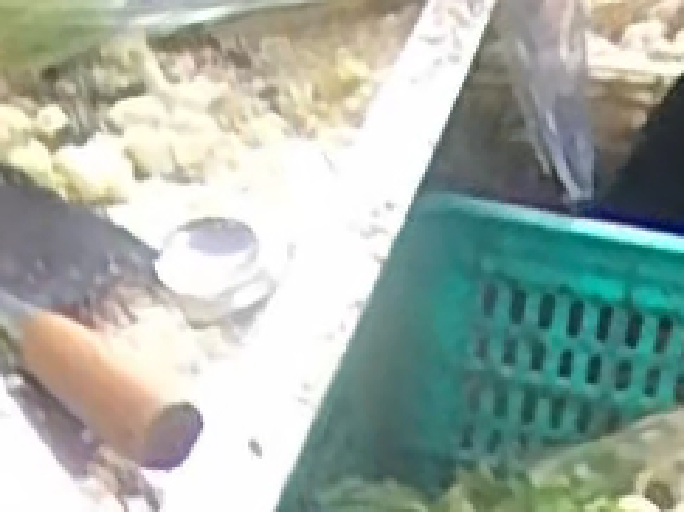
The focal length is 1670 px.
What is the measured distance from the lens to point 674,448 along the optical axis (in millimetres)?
944

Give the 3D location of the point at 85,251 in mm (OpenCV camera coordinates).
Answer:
(-109, -2, 710)

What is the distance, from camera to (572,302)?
973 mm

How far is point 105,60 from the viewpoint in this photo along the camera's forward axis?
867mm

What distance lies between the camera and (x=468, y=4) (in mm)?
885

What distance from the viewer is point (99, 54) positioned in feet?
2.833

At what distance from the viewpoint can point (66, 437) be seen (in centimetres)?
63.9

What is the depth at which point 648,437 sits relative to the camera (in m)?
0.974

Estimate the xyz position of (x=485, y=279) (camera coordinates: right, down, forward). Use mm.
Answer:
(80, 14, 981)

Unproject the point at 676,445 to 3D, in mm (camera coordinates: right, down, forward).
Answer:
(179, 104, 946)

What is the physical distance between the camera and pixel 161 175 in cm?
79.8

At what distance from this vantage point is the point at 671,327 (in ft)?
3.173

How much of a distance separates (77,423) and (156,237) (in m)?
0.120
